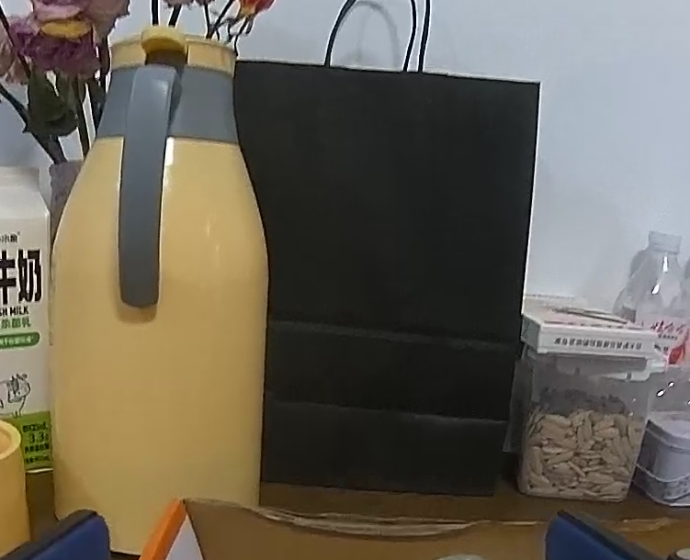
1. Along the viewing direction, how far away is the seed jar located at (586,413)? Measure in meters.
About 0.512 meters.
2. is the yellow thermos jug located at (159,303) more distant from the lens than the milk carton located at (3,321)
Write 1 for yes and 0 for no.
0
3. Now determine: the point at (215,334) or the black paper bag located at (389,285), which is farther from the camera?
The black paper bag located at (389,285).
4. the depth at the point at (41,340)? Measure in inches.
About 18.5 inches.
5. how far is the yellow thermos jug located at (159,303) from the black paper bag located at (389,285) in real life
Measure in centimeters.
About 20.5 centimeters.
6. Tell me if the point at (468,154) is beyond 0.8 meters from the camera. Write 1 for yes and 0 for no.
0
